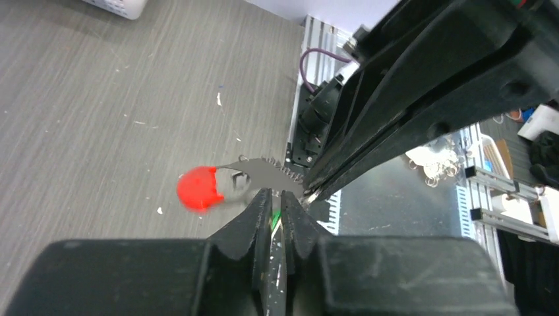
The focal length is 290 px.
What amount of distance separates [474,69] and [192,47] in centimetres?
55.1

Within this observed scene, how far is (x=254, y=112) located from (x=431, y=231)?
470 millimetres

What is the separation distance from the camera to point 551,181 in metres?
2.321

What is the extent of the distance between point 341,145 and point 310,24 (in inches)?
25.82

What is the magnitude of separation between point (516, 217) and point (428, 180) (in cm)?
30.5

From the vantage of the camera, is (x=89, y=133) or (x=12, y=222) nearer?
(x=12, y=222)

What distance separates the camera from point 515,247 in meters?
0.874

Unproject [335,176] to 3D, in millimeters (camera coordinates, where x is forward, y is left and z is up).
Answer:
(162, -32, -10)

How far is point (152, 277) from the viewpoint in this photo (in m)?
0.032

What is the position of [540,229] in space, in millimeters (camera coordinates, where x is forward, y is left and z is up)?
(752, -698, -186)

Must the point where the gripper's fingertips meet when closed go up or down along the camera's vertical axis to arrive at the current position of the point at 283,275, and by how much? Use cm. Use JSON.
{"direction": "down", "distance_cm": 17.7}

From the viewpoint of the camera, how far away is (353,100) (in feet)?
0.549

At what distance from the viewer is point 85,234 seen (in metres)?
0.395

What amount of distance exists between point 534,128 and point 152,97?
3156 millimetres

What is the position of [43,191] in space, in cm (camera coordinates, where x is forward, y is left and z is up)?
(39.3, 32.9, -4.5)

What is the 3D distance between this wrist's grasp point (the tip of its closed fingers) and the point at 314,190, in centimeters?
3.1

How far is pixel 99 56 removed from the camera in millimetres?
487

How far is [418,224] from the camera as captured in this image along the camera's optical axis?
0.626 meters

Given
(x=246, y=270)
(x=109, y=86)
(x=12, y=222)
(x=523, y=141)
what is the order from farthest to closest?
(x=523, y=141)
(x=109, y=86)
(x=12, y=222)
(x=246, y=270)

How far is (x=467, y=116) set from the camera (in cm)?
12.1

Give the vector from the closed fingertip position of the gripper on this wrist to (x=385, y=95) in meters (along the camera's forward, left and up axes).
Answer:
(-0.018, -0.052, 0.048)

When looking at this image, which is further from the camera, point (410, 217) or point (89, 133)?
point (410, 217)

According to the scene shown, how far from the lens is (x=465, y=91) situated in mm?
114

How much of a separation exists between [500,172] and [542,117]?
1502 mm

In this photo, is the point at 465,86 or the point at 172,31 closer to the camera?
the point at 465,86

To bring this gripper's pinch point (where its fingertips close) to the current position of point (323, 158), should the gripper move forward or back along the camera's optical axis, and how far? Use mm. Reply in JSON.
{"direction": "forward", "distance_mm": 20}

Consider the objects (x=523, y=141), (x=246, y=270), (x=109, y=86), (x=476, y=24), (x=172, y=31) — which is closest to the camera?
(x=246, y=270)
